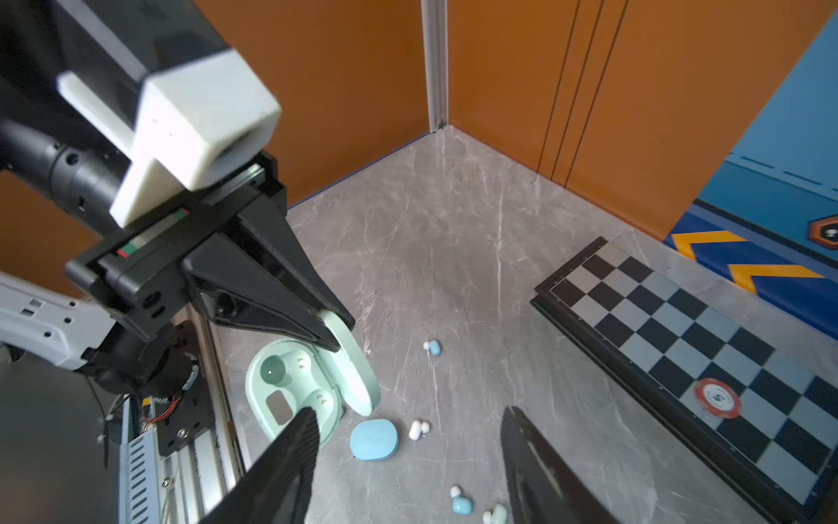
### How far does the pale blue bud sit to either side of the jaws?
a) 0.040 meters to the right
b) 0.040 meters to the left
a)

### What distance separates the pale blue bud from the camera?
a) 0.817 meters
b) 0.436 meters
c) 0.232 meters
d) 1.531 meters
b)

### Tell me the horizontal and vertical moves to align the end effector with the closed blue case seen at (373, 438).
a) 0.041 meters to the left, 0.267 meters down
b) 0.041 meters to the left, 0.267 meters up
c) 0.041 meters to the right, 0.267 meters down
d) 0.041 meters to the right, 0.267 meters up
a)

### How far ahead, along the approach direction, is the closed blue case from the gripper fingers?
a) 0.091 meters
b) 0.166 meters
b)

